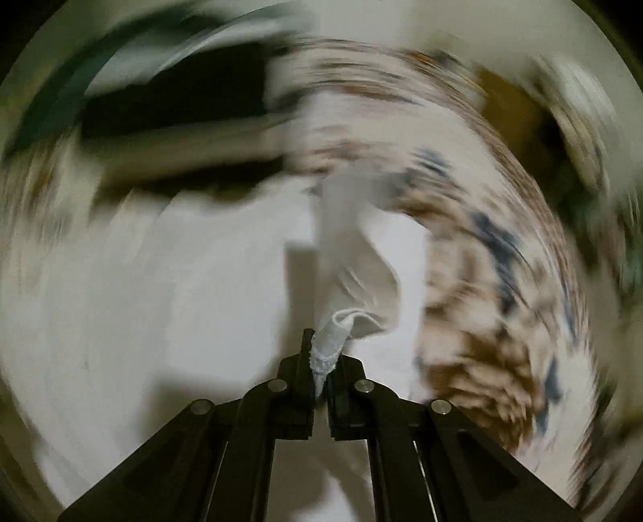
The nearer to the camera, of point <261, 412> and point <299, 371>, is point <261, 412>.
The camera sees point <283, 394> at a depth of 3 inches.
distance from point <278, 407> to point <243, 462> is roughly 1 inch
The distance of point <299, 371> from point <249, 399> is about 1 inch.
The depth of point <278, 407> is 3 inches.
Between point <243, 462> and point <249, 399>, the one closer to the camera is point <243, 462>.
In the real scene, point <283, 394> and point <237, 460> are separated by 1 inch, point to point.
